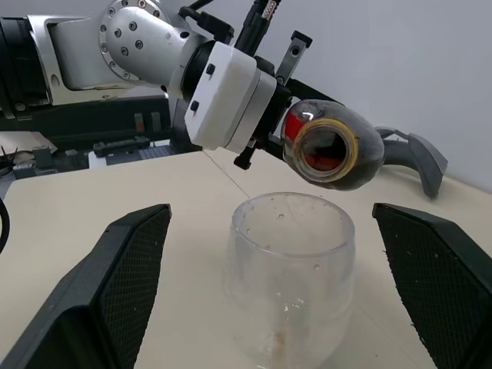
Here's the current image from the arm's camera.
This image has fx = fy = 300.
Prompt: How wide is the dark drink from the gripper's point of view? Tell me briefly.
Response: Maybe 0.041 metres.

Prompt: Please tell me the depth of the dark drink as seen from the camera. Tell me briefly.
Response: About 0.143 metres from the camera.

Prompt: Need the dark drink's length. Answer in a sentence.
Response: I'd say 0.058 metres.

